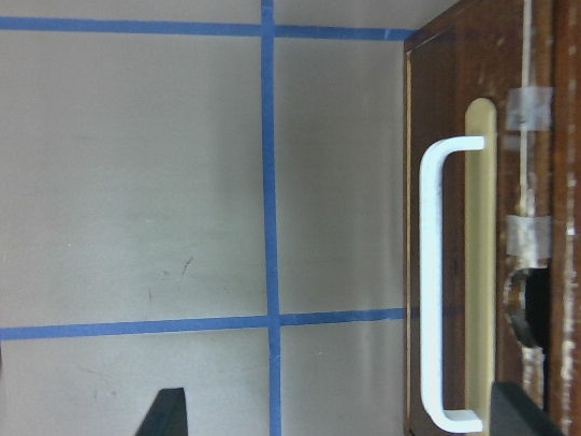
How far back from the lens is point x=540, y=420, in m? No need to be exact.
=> Somewhere near 0.12 meters.
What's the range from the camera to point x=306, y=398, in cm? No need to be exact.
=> Looks like 43 centimeters.
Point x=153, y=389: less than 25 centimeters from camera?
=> no
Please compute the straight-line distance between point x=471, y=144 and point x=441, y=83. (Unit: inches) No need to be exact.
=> Roughly 3 inches.
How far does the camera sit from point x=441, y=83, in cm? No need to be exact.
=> The camera is 33 centimeters from point x=441, y=83.
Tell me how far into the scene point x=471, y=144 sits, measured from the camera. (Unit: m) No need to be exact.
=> Depth: 0.27 meters.
